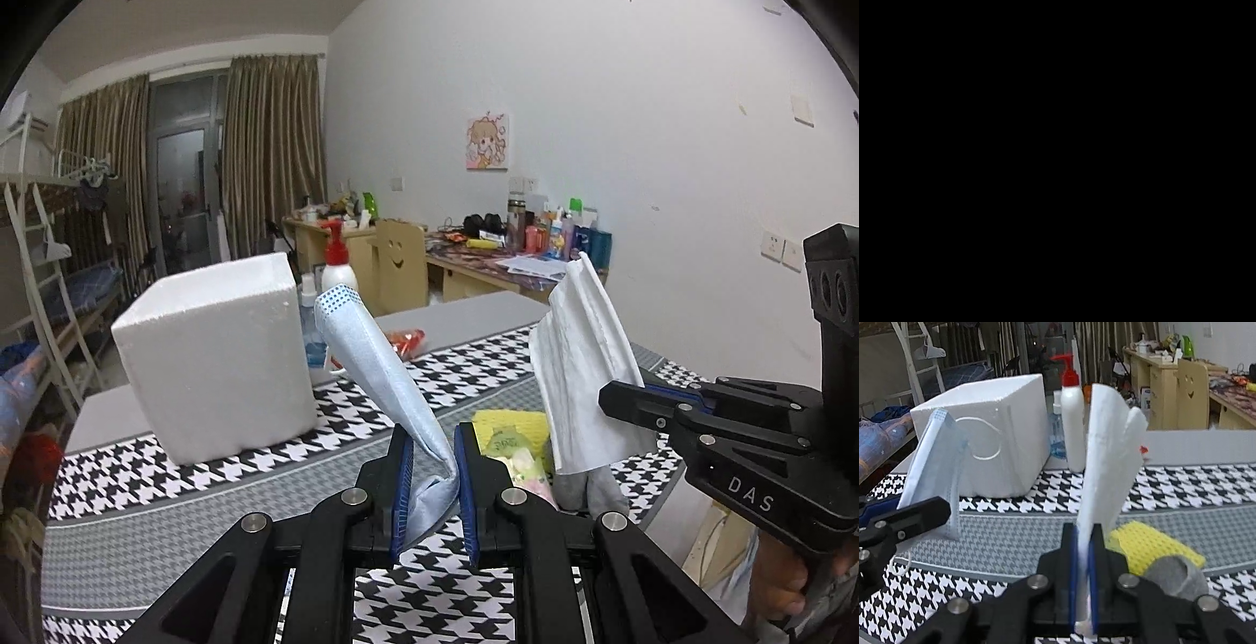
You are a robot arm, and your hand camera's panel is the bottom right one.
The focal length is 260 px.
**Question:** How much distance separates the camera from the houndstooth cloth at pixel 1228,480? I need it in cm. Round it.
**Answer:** 37

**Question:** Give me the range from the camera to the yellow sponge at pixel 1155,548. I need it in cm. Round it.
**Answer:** 26

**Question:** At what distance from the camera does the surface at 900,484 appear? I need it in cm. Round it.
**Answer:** 48

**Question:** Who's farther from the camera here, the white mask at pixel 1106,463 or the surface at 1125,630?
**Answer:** white mask at pixel 1106,463

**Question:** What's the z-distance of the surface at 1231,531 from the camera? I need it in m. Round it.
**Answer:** 0.28

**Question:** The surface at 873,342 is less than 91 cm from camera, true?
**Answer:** no

